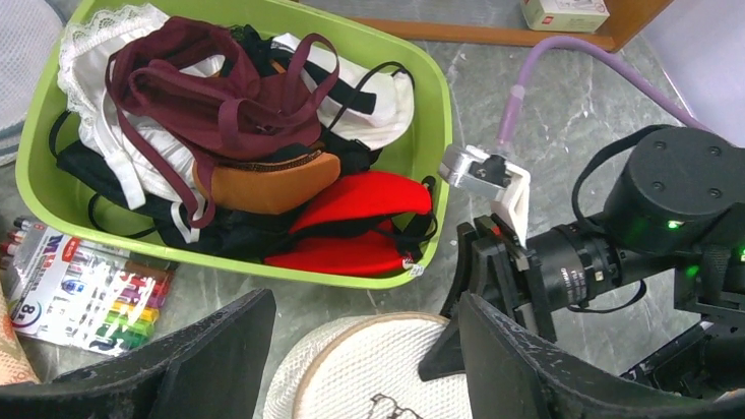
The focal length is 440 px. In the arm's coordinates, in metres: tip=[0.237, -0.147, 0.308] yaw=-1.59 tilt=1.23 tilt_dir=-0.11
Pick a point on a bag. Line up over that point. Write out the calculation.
Bag: at (381, 407)
Going straight down, the gripper lands at: (303, 355)
Gap right in the picture ≈ 0.064 m
Gap up in the picture ≈ -0.039 m
Picture right, in the arm's axes = (cos(yaw), sin(yaw)) = (cos(-1.59), sin(-1.59)) = (-0.019, -1.000)
Picture up, in the arm's axes = (-sin(yaw), cos(yaw)) = (1.000, -0.019)
Move = gap right × picture right + gap up × picture up = 0.064 × (-0.019, -1.000) + (-0.039) × (1.000, -0.019) = (-0.040, -0.063) m
Target = tip + move = (0.237, -0.147) + (-0.040, -0.063) = (0.197, -0.210) m
Length of the move = √((-0.040)² + (-0.063)²) = 0.075 m
Lined up to begin with (within 0.02 m)? 0.075 ≥ 0.02, so no
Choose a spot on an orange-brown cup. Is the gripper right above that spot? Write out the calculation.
Orange-brown cup: at (269, 183)
Going straight down, the gripper lands at: (303, 355)
Gap right in the picture ≈ -0.039 m
Gap up in the picture ≈ 0.120 m
Picture right, in the arm's axes = (cos(yaw), sin(yaw)) = (cos(-1.59), sin(-1.59)) = (-0.019, -1.000)
Picture up, in the arm's axes = (-sin(yaw), cos(yaw)) = (1.000, -0.019)
Move = gap right × picture right + gap up × picture up = -0.039 × (-0.019, -1.000) + 0.120 × (1.000, -0.019) = (0.121, 0.037) m
Target = tip + move = (0.237, -0.147) + (0.121, 0.037) = (0.358, -0.110) m
Length of the move = √(0.121² + 0.037²) = 0.127 m
Lined up (within 0.02 m)? 0.127 ≥ 0.02, so no
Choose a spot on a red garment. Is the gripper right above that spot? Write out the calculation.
Red garment: at (351, 208)
Going straight down, the gripper lands at: (303, 355)
Gap right in the picture ≈ 0.029 m
Gap up in the picture ≈ 0.120 m
Picture right, in the arm's axes = (cos(yaw), sin(yaw)) = (cos(-1.59), sin(-1.59)) = (-0.019, -1.000)
Picture up, in the arm's axes = (-sin(yaw), cos(yaw)) = (1.000, -0.019)
Move = gap right × picture right + gap up × picture up = 0.029 × (-0.019, -1.000) + 0.120 × (1.000, -0.019) = (0.119, -0.031) m
Target = tip + move = (0.237, -0.147) + (0.119, -0.031) = (0.356, -0.178) m
Length of the move = √(0.119² + (-0.031)²) = 0.123 m
Lined up (within 0.02 m)? 0.123 ≥ 0.02, so no
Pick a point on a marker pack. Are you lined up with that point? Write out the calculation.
Marker pack: at (86, 295)
Going straight down, the gripper lands at: (303, 355)
Gap right in the picture ≈ -0.187 m
Gap up in the picture ≈ 0.048 m
Picture right, in the arm's axes = (cos(yaw), sin(yaw)) = (cos(-1.59), sin(-1.59)) = (-0.019, -1.000)
Picture up, in the arm's axes = (-sin(yaw), cos(yaw)) = (1.000, -0.019)
Move = gap right × picture right + gap up × picture up = -0.187 × (-0.019, -1.000) + 0.048 × (1.000, -0.019) = (0.052, 0.186) m
Target = tip + move = (0.237, -0.147) + (0.052, 0.186) = (0.289, 0.039) m
Length of the move = √(0.052² + 0.186²) = 0.193 m
Lined up (within 0.02 m)? 0.193 ≥ 0.02, so no
